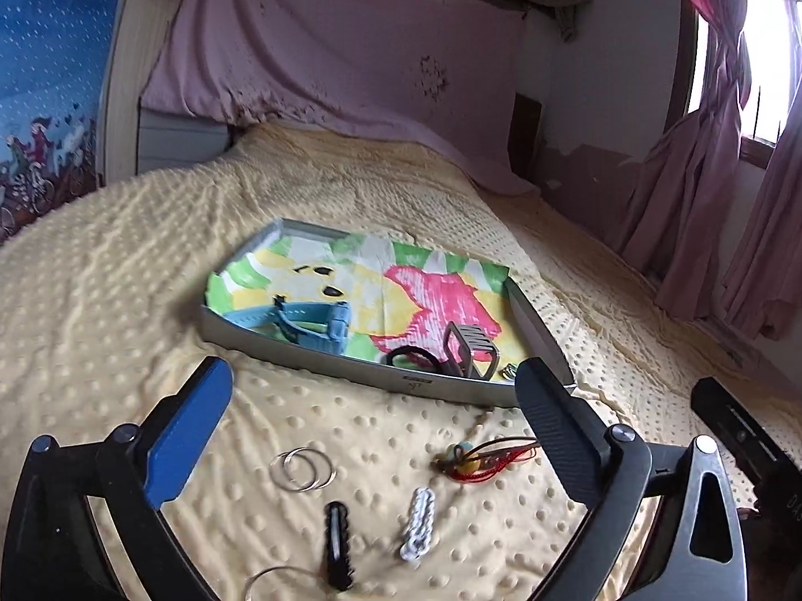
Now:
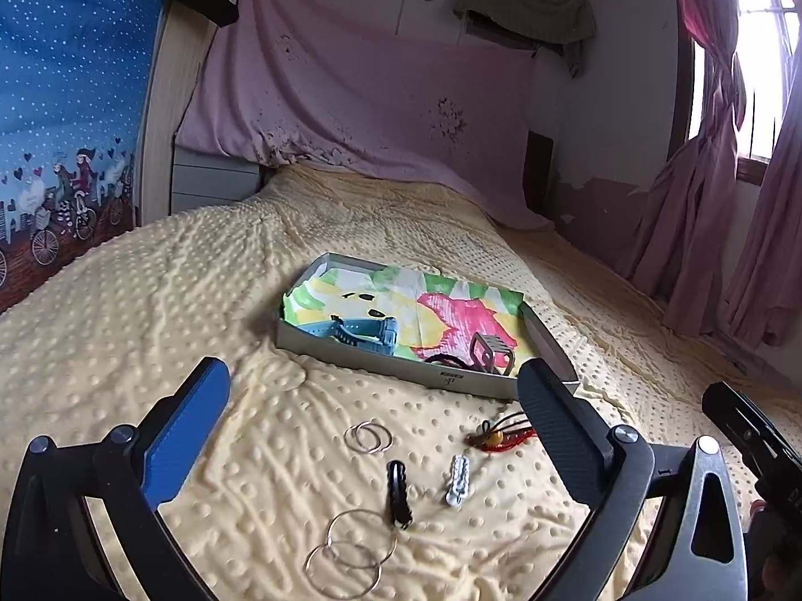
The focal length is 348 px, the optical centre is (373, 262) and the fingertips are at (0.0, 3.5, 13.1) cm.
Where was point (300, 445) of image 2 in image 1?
[213, 480]
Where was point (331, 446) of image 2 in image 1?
[252, 482]
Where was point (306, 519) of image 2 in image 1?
[218, 577]
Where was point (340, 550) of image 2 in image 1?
out of view
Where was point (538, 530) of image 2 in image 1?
[517, 589]
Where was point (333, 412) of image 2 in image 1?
[258, 433]
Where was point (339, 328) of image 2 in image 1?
[279, 315]
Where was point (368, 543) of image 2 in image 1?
out of view
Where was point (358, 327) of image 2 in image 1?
[305, 313]
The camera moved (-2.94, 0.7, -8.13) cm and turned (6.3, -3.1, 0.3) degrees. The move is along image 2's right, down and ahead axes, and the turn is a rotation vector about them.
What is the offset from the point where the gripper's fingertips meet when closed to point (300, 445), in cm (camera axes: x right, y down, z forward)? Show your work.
In image 1: (213, 480)
Lens distortion: too large to triangulate
Depth by eye ≈ 22.5 cm
Right of the camera ≈ -5.3 cm
Down from the camera ≈ 13.4 cm
Offset = (right, down, depth) - fingertips = (-5.3, 13.4, 22.5) - (0.0, 3.5, 13.1) = (-5.3, 9.9, 9.4) cm
Would the fingertips close on that exact spot? no
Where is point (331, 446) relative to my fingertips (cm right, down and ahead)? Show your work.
In image 1: (252, 482)
Lens distortion: too large to triangulate
Depth by eye ≈ 23.2 cm
Right of the camera ≈ -3.2 cm
Down from the camera ≈ 13.8 cm
Offset = (right, down, depth) - fingertips = (-3.2, 13.8, 23.2) - (0.0, 3.5, 13.1) = (-3.2, 10.3, 10.1) cm
Would the fingertips close on that exact spot? no
